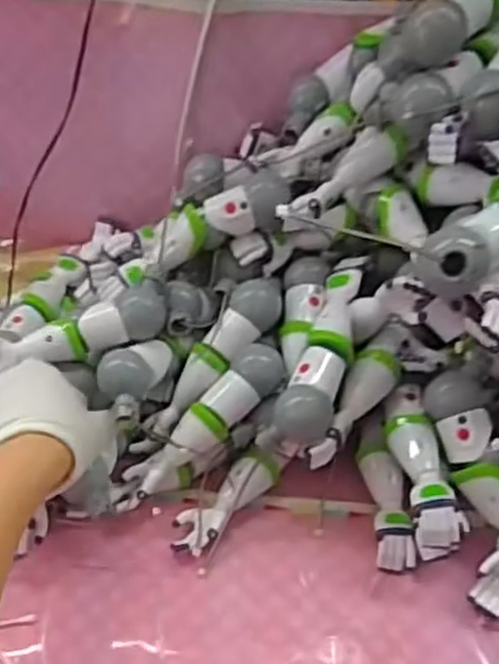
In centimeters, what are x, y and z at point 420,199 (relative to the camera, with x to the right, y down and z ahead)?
(11.4, -8.5, 53.2)

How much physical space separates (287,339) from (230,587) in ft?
0.581

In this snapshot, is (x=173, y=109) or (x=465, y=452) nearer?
(x=465, y=452)

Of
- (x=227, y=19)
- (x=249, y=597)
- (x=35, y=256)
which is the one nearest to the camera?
(x=249, y=597)

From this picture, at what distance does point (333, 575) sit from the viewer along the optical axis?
470 millimetres

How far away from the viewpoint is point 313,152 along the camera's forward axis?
0.568 m

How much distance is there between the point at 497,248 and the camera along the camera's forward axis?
415 mm

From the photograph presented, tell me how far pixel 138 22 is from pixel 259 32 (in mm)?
90

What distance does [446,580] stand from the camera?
0.468 metres

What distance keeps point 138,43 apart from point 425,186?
0.793 ft

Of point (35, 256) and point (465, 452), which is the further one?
point (35, 256)

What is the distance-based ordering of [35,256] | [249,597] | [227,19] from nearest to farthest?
[249,597] → [227,19] → [35,256]

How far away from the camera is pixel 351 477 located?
20.93 inches

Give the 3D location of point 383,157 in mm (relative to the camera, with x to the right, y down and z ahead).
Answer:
(86, -110, 521)

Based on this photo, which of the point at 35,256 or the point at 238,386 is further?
the point at 35,256

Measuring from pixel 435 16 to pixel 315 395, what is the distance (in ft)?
0.772

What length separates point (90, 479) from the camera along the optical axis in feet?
1.510

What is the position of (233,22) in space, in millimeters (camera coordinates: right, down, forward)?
(-16, -220, 577)

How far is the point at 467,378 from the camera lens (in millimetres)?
494

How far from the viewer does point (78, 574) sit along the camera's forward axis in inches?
17.98

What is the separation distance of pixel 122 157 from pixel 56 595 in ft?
1.223

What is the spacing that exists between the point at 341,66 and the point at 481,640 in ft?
1.352

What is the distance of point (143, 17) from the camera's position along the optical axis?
0.576 metres
